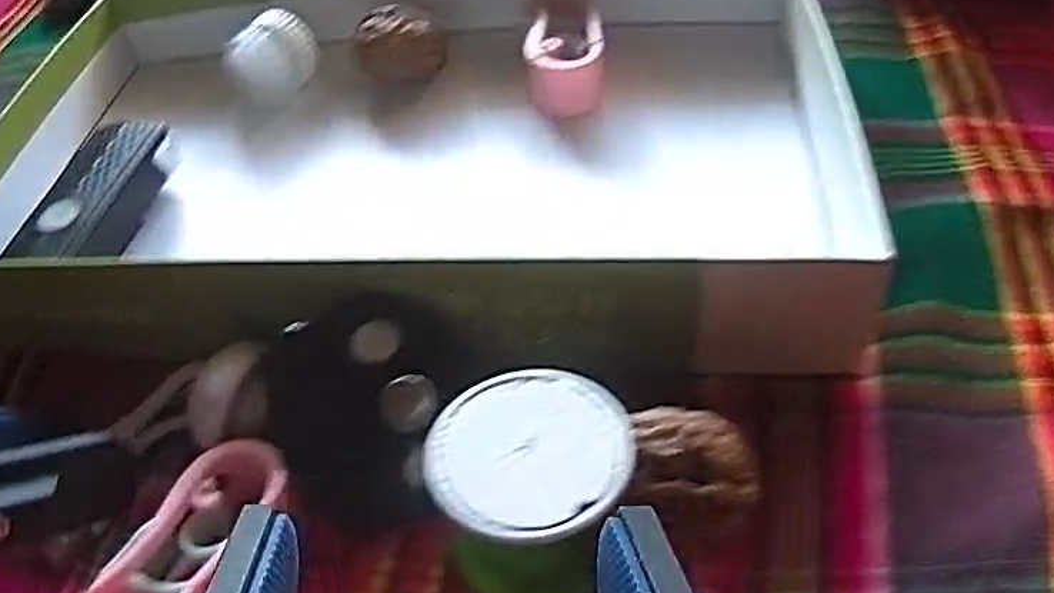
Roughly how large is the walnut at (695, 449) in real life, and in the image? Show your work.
True span ~ 1.9 cm
Edges: (693, 520), (697, 409)
Span in the image = sqrt((697 - 693)**2 + (520 - 409)**2) = 111 px
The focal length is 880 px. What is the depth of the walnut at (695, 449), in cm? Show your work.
Depth = focal length * true span / span in the image = 880 * 1.9 / 111 = 15.1 cm
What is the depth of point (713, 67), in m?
0.255
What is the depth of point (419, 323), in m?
0.180
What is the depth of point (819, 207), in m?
0.209
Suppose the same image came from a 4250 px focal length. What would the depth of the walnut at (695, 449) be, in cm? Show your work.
Depth = focal length * true span / span in the image = 4250 * 1.9 / 111 = 72.7 cm
